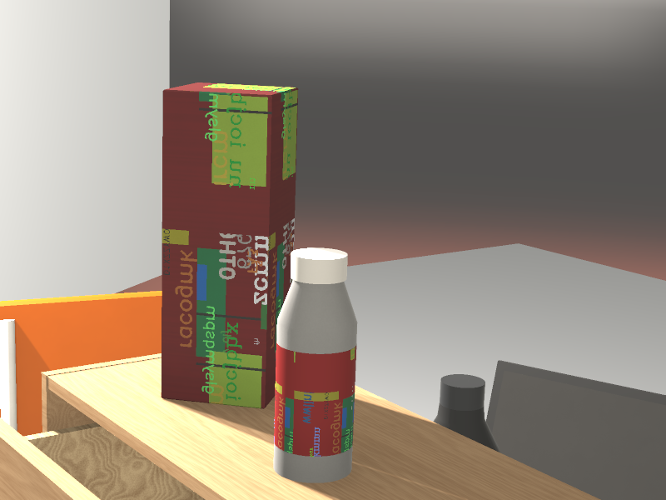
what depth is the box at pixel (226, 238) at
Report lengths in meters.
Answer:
About 0.75 metres from the camera.
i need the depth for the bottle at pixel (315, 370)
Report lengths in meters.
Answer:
0.64 metres.
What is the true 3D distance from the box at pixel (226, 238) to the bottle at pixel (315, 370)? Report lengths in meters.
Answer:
It comes to 0.14 metres.
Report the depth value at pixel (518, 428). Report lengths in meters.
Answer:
About 1.20 metres.
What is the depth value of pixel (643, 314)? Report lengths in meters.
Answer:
About 5.63 metres.
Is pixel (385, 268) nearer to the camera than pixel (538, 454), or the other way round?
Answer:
Pretty sure it's pixel (538, 454).
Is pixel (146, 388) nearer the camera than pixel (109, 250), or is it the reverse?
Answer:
It's pixel (146, 388).
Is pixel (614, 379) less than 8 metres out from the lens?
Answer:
yep
